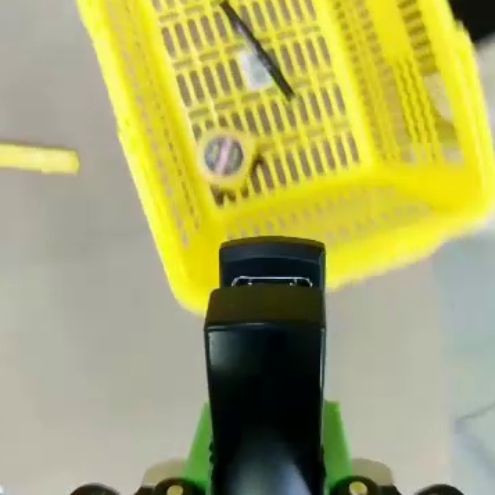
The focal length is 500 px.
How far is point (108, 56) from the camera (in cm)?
30.5
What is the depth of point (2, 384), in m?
0.532
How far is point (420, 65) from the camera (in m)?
0.375
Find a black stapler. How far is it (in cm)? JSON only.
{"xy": [265, 445], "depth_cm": 12.5}
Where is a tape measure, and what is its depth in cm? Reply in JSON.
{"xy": [223, 155], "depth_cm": 47.8}
